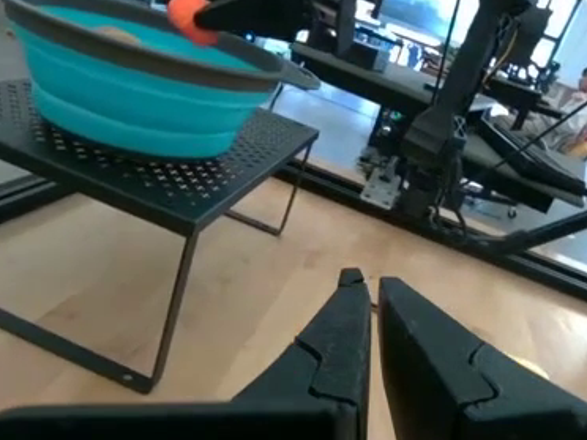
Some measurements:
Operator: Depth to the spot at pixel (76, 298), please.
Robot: Estimated at 41.4 centimetres.
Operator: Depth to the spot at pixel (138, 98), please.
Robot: Estimated at 30.2 centimetres.
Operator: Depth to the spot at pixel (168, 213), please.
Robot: Estimated at 29.8 centimetres.
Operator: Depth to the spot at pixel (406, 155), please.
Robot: Estimated at 74.6 centimetres.
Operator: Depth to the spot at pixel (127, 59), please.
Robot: Estimated at 28.1 centimetres.
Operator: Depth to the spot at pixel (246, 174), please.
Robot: Estimated at 38.8 centimetres.
